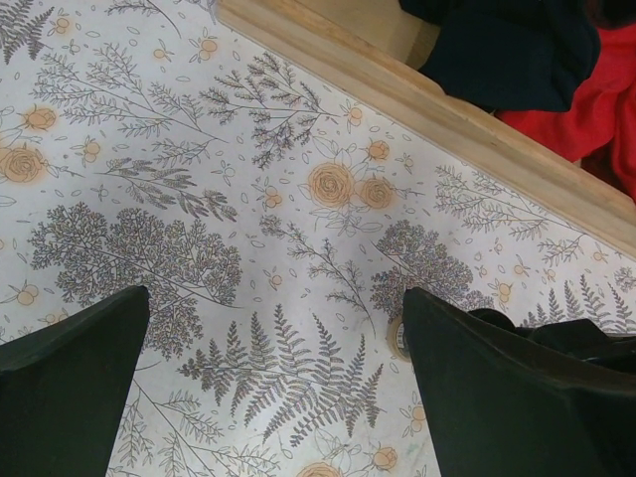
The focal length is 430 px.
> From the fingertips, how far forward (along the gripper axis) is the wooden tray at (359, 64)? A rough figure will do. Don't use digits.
Twenty-four centimetres
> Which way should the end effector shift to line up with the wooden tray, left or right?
Right
